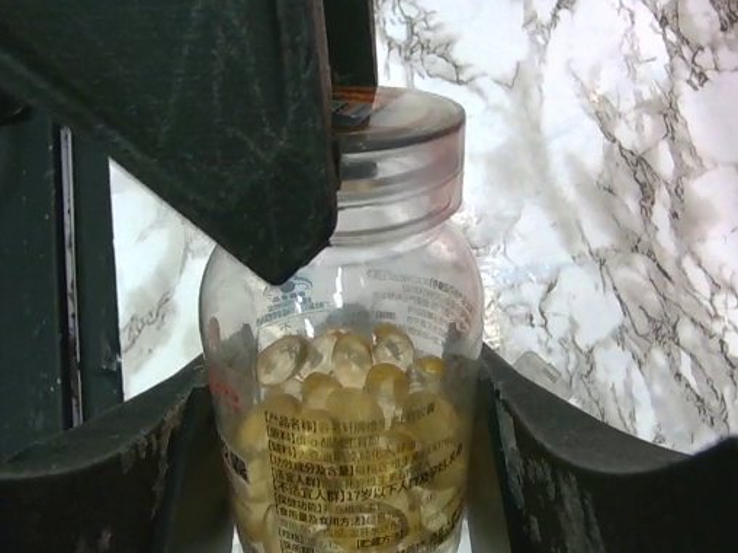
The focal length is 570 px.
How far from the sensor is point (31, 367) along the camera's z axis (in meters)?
0.331

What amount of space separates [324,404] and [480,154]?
26.1 cm

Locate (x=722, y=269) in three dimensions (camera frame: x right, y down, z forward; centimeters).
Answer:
(18.5, -0.4, 29.3)

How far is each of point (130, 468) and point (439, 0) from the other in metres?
0.349

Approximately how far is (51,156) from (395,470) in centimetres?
35.7

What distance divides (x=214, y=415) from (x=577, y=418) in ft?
0.212

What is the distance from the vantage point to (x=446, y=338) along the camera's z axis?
9.6 centimetres

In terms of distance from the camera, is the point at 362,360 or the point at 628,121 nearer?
the point at 362,360

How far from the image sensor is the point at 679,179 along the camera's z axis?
12.07 inches

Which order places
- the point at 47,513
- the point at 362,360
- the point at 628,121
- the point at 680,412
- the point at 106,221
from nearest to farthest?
the point at 47,513 < the point at 362,360 < the point at 680,412 < the point at 628,121 < the point at 106,221

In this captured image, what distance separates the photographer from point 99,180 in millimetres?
355

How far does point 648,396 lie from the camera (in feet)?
0.931

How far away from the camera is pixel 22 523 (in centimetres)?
5.1

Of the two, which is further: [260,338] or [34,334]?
[34,334]

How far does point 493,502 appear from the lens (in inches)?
3.89

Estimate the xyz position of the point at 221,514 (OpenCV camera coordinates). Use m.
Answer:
(-0.029, 0.048, 0.114)

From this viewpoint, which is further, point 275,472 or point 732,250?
point 732,250

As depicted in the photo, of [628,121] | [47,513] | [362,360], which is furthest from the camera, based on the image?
[628,121]

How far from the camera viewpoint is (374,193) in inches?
3.27

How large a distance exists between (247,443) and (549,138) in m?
0.278

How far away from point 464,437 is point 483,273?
8.25 inches

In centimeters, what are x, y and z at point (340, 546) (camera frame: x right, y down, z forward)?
(-0.5, 4.5, 9.5)

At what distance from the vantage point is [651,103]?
12.53 inches
